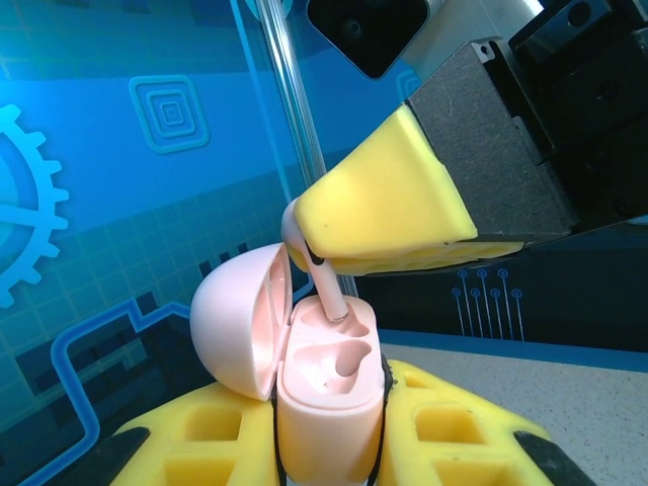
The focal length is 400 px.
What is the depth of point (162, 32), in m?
0.607
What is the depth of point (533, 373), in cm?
62.6
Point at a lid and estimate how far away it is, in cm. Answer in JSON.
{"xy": [241, 306], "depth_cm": 7.3}
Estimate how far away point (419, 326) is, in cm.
85.0
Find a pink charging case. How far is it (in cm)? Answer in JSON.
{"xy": [253, 341], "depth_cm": 7.4}
